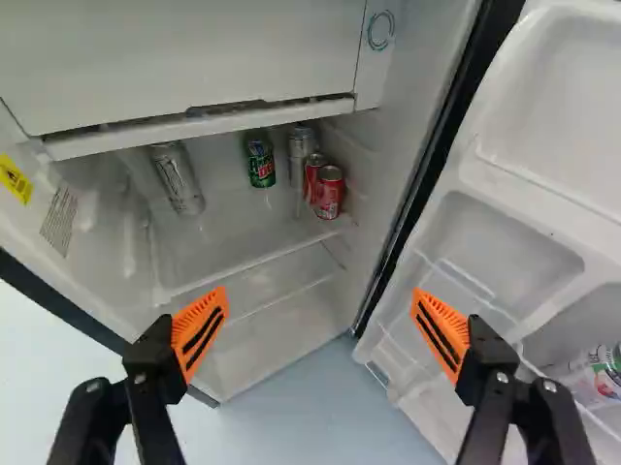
[request] camera to the green can at (260, 163) distance pls
[centimetres]
[reply] The green can at (260, 163) sits about 52.6 centimetres away.
[request] Distance of the freezer box at (195, 58) relative to the silver can at (177, 178)? [centimetres]
[reply] I'd say 28.4 centimetres.
[request] What distance is the silver can at (177, 178) from the camera at? [centimetres]
[reply] Depth: 43.0 centimetres.
[request] Straight-line distance, the point at (235, 151) to the green can at (260, 163)? [centimetres]
[reply] They're about 6.7 centimetres apart.
[request] What is the depth value of the freezer box at (195, 58)? [centimetres]
[reply] Somewhere near 19.9 centimetres.
[request] How far is the point at (235, 151) beyond the point at (370, 142) as seen from the camera? [centimetres]
[reply] 14.8 centimetres.
